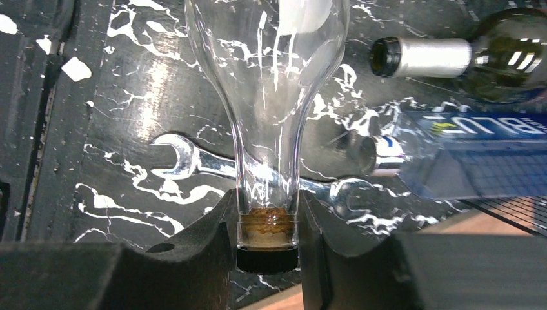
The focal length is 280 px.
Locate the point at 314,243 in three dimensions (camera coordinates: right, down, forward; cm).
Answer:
(1.3, 2.8, 9.3)

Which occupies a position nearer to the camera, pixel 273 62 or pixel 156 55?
pixel 273 62

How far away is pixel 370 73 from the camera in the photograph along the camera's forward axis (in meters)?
0.267

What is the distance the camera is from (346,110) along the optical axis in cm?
27.3

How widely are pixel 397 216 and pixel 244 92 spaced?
0.841 feet

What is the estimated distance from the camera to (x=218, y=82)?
13.6 centimetres

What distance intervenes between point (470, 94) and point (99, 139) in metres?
0.324

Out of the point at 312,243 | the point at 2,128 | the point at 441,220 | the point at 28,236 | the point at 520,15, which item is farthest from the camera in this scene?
the point at 441,220

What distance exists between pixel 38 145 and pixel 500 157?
0.389 m

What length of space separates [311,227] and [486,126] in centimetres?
21.8

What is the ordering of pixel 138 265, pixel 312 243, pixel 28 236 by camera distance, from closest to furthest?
pixel 138 265
pixel 312 243
pixel 28 236

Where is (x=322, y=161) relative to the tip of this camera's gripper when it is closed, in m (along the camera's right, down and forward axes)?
(0.051, -0.016, 0.133)

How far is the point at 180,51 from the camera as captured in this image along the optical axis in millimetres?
237

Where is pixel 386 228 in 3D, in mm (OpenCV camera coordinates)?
(127, 80, 314)

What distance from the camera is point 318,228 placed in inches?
3.51

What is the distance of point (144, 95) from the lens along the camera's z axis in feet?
0.793

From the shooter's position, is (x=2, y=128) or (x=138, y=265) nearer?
(x=138, y=265)

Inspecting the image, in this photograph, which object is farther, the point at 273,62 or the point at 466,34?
the point at 466,34

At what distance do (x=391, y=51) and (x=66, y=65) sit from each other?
261 millimetres

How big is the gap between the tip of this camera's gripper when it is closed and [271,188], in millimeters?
14

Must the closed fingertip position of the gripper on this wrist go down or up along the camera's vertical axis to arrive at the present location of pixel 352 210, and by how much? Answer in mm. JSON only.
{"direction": "down", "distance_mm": 38}

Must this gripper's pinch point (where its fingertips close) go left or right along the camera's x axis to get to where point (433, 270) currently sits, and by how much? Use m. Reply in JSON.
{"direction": "right", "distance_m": 0.020}

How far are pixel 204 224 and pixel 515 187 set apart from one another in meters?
0.275

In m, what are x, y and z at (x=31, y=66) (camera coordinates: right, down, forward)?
(-0.199, -0.075, 0.227)

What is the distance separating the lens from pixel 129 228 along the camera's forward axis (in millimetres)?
270

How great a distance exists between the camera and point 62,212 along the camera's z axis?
25.8 cm

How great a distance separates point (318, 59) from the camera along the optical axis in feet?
0.437
